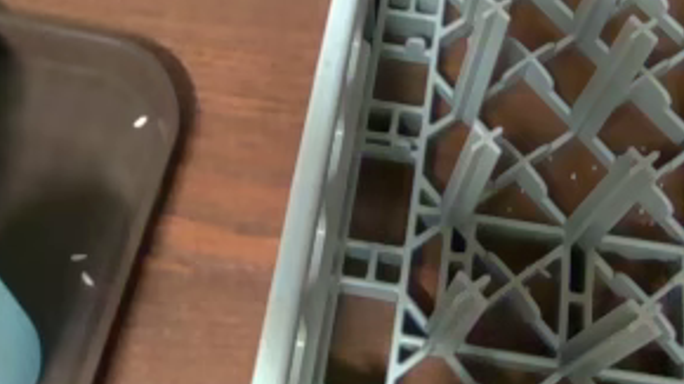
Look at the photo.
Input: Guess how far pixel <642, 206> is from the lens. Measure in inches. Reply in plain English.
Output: Pixel <642, 206> appears at a camera distance of 13.1 in.
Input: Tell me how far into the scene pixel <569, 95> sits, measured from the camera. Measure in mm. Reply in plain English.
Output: The estimated depth of pixel <569, 95> from the camera is 359 mm.
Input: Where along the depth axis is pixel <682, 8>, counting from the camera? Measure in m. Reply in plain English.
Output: The camera sees pixel <682, 8> at a depth of 0.376 m.
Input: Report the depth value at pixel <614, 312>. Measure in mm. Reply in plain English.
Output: Relative to the camera, pixel <614, 312> sits at a depth of 294 mm.
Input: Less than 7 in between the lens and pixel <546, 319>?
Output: no
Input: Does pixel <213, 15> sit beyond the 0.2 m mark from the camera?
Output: yes
